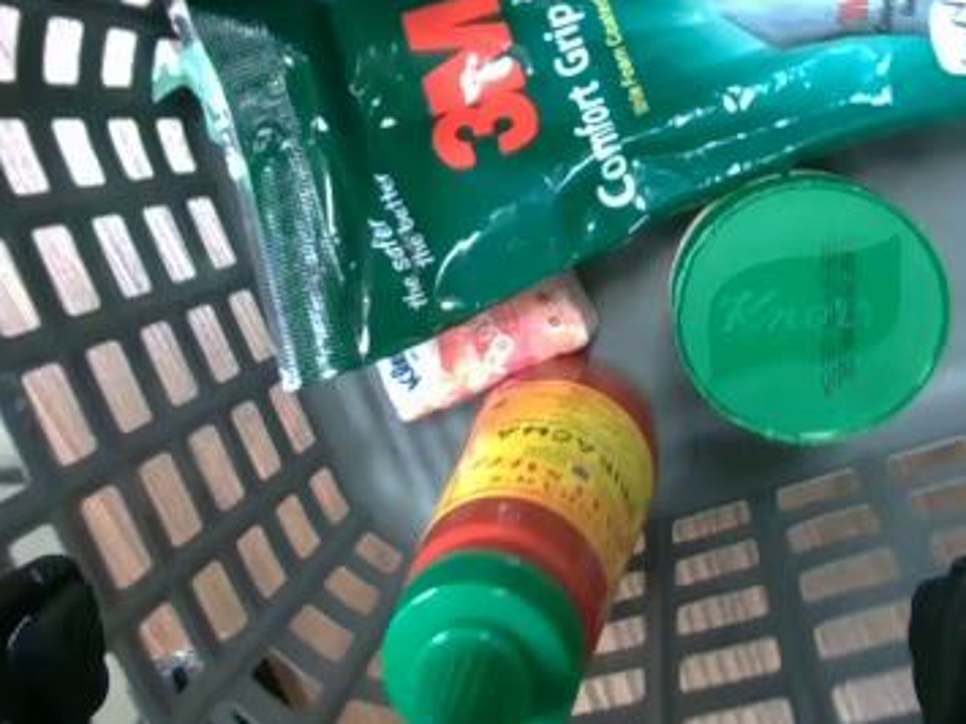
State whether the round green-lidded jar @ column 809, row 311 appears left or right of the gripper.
right
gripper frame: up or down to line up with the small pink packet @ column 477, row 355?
down
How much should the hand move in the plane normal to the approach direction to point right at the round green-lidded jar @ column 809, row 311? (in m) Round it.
0.07 m to the right, 0.03 m down
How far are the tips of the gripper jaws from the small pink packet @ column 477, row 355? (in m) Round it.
0.20 m
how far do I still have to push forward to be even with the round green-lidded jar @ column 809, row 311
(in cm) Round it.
12 cm
